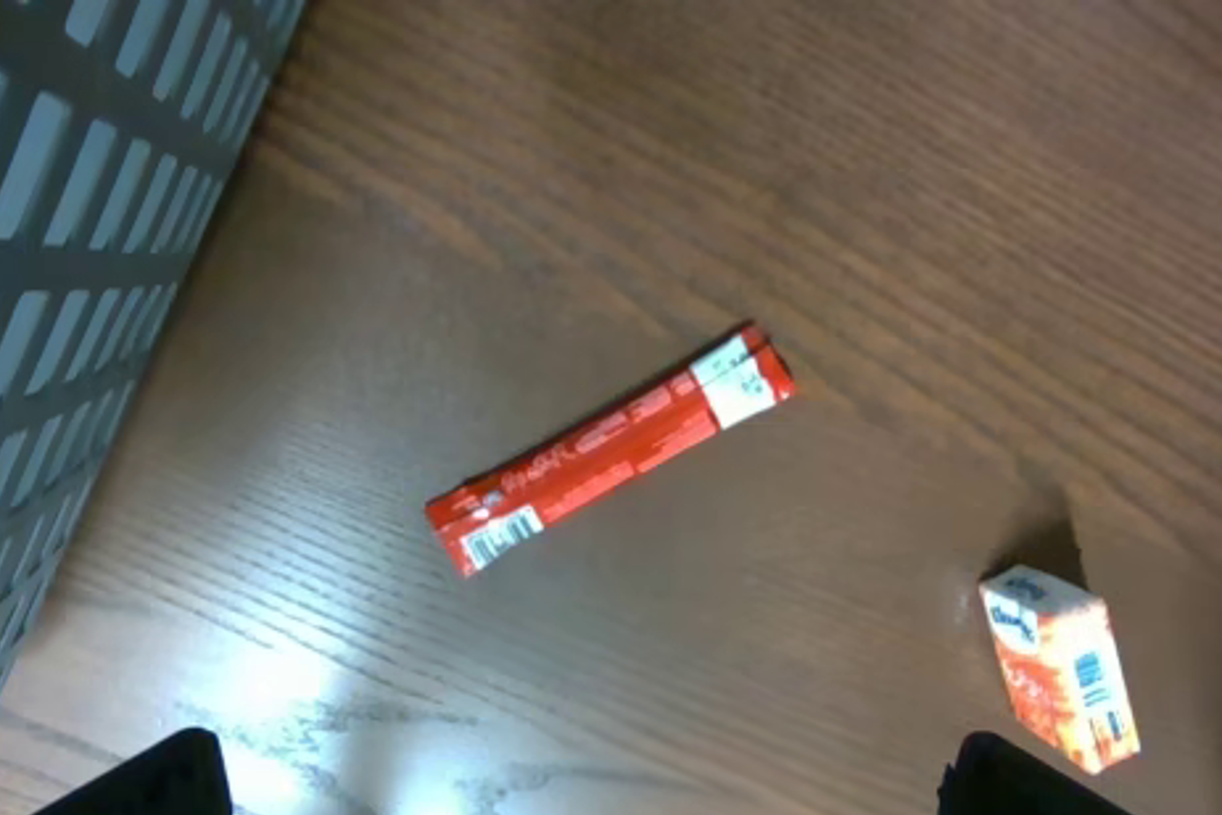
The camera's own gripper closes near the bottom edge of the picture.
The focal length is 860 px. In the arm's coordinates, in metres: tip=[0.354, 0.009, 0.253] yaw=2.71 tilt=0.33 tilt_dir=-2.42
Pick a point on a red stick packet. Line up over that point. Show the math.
Red stick packet: at (727, 383)
Going straight down, the gripper lands at: (486, 458)
Gap right in the image ~ 0.098 m
Gap up in the image ~ 0.032 m
Image right, in the arm's axes = (cos(yaw), sin(yaw)) = (cos(2.71), sin(2.71)) = (-0.908, 0.418)
Image up, in the arm's axes = (-sin(yaw), cos(yaw)) = (-0.418, -0.908)
Move = gap right * image right + gap up * image up = 0.098 * (-0.908, 0.418) + 0.032 * (-0.418, -0.908) = (-0.102, 0.012) m
Target = tip + move = (0.354, 0.009) + (-0.102, 0.012) = (0.252, 0.021) m
Distance to move = sqrt((-0.102)**2 + 0.012**2) = 0.103 m
Lined up to begin with (within 0.02 m)? 0.103 >= 0.02, so no
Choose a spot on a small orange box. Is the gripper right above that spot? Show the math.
Small orange box: at (1051, 623)
Going straight down, the gripper lands at: (486, 458)
Gap right in the image ~ 0.222 m
Gap up in the image ~ -0.061 m
Image right, in the arm's axes = (cos(yaw), sin(yaw)) = (cos(2.71), sin(2.71)) = (-0.908, 0.418)
Image up, in the arm's axes = (-sin(yaw), cos(yaw)) = (-0.418, -0.908)
Move = gap right * image right + gap up * image up = 0.222 * (-0.908, 0.418) + (-0.061) * (-0.418, -0.908) = (-0.176, 0.148) m
Target = tip + move = (0.354, 0.009) + (-0.176, 0.148) = (0.178, 0.157) m
Distance to move = sqrt((-0.176)**2 + 0.148**2) = 0.230 m
Lined up (within 0.02 m)? 0.230 >= 0.02, so no
